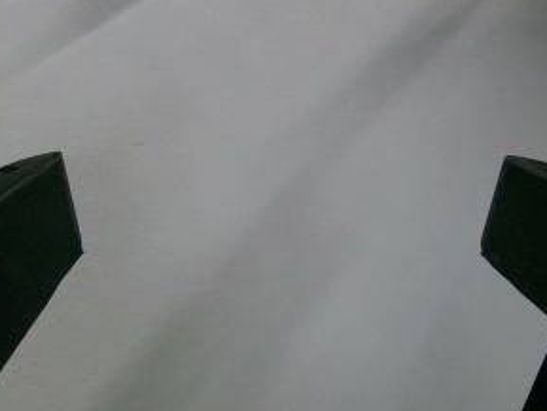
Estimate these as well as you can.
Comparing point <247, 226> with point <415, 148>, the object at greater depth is point <415, 148>.
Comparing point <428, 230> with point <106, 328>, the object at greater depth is point <428, 230>.
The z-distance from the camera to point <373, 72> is 22.9 cm.
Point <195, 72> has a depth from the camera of 21.0 cm.
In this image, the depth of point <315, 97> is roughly 21.4 cm.
